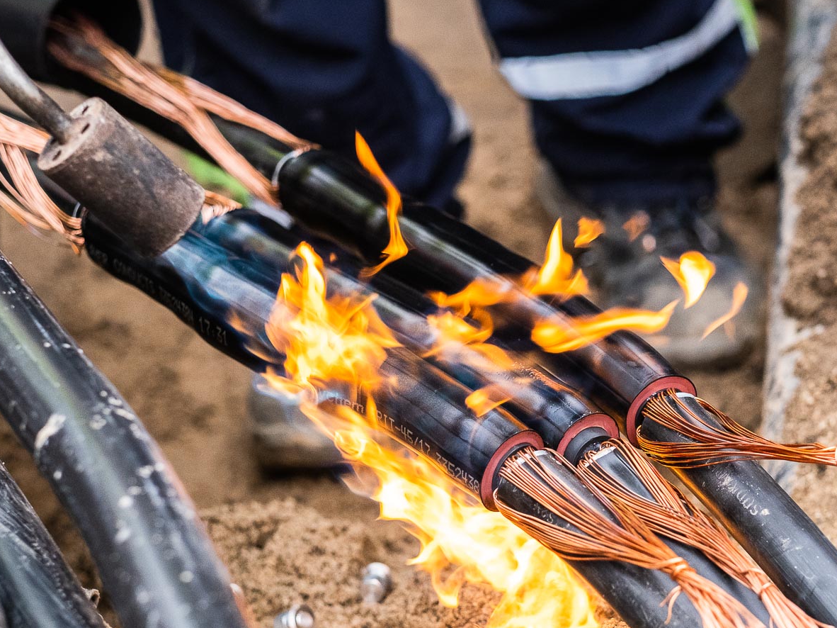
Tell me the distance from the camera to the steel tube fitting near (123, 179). about 82.4 centimetres
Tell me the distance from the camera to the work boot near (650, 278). about 128.0 centimetres
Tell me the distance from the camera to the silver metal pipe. about 81.4 centimetres
